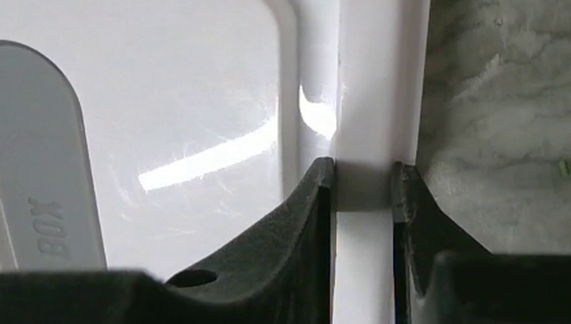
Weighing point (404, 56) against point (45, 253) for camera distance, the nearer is point (404, 56).
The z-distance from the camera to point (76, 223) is 21 cm.
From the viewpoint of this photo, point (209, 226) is 19 cm away.
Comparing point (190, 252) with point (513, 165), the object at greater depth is point (190, 252).
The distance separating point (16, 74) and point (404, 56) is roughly 12 cm.
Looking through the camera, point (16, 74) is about 18 cm away.
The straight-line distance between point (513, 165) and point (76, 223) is 14 cm.
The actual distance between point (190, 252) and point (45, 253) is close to 6 cm.
